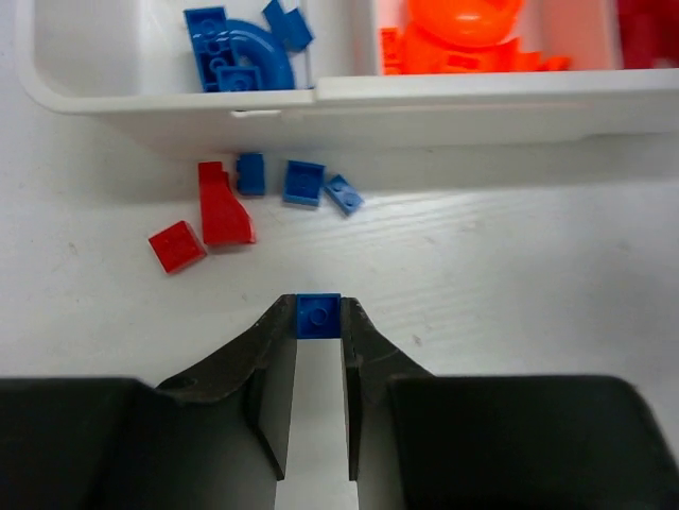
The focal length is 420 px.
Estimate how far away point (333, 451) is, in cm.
17.1
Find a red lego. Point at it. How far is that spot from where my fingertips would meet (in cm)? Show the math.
Where the fingertips would meet: pixel (325, 306), depth ≈ 14.9 cm
Red lego: pixel (177, 249), depth ≈ 16.5 cm
Ahead = object depth - fingertip depth = 16.5 - 14.9 = 1.6 cm
Right of the fingertips ≈ -6.0 cm
Down from the fingertips ≈ -2.1 cm
Total distance = √(ahead² + right² + down²) = √(1.6² + (-6.0)² + (-2.1)²) = 6.6 cm
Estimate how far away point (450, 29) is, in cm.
16.6
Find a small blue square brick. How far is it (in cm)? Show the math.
Position in the image: (316, 308)
Edges: (318, 294), (318, 338)
Size in the image = 338 - 294 = 44 px
Actual size ≈ 1.5 cm
Distance from the camera = focal length · actual size / size in the image = 420 · 1.5 / 44 = 14.3 cm
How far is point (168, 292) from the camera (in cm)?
17.1
